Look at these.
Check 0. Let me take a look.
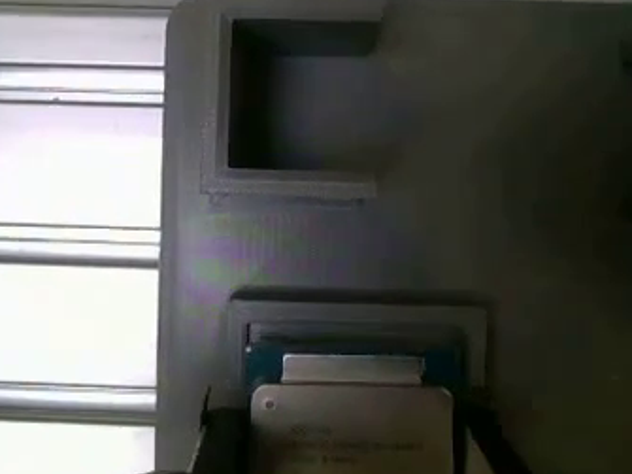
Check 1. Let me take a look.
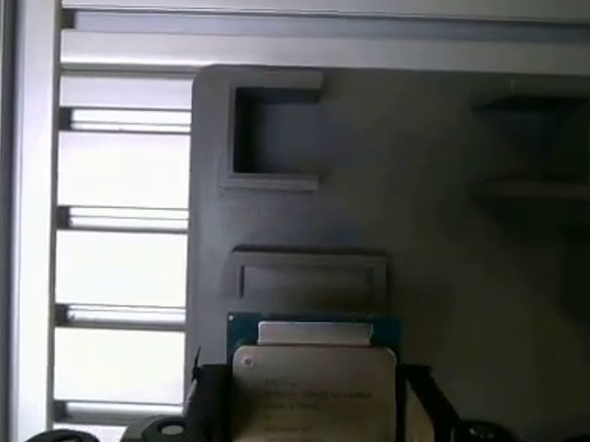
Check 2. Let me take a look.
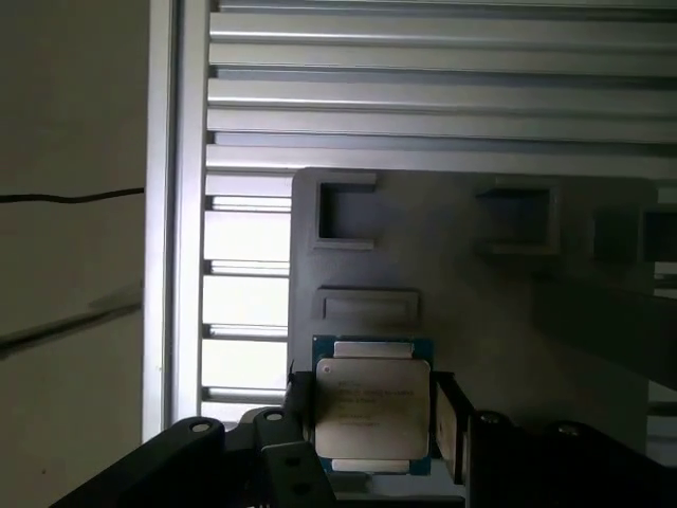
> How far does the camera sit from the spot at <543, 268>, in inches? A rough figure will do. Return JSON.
{"answer_in": 10}
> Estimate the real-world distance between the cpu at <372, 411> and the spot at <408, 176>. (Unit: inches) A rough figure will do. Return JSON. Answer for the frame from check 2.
{"answer_in": 6}
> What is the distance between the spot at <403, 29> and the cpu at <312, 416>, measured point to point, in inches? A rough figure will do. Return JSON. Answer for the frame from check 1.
{"answer_in": 6}
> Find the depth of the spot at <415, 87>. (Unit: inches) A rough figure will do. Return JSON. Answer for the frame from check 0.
{"answer_in": 7}
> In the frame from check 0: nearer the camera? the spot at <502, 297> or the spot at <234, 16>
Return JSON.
{"answer": "spot at <234, 16>"}
